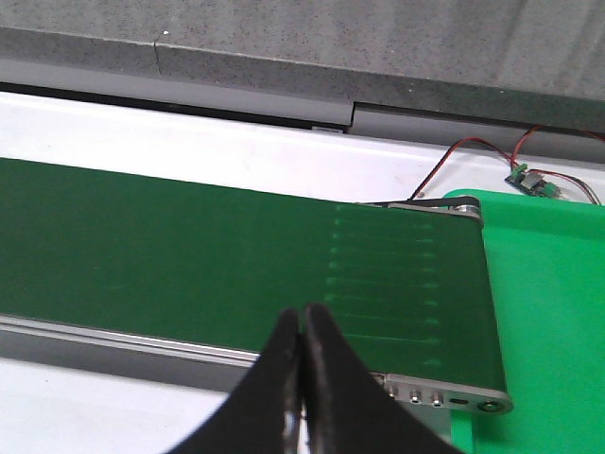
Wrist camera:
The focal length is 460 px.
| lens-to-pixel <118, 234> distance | 36.4 cm |
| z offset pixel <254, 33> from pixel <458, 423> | 22.4 cm |
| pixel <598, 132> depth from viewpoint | 54.2 cm |
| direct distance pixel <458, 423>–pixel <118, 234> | 28.3 cm |
